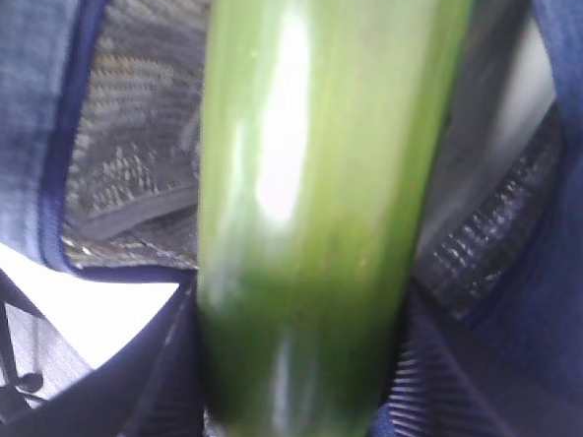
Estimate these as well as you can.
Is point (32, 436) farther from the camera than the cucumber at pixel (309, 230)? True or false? false
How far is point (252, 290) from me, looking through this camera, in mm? 88 mm
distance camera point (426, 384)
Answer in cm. 8.2 cm
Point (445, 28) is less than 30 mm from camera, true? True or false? false
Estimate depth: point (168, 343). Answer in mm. 85 mm
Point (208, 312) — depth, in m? 0.096 m
